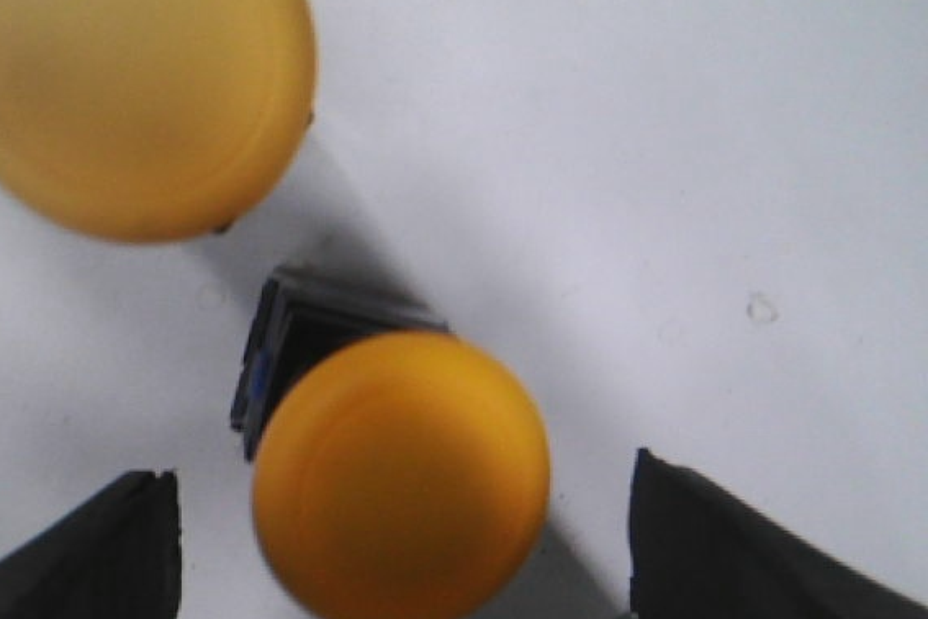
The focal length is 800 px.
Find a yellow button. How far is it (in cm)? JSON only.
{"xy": [401, 488], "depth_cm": 9.8}
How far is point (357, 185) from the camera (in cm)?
16.6
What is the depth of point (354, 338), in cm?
13.5
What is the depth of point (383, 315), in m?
0.155
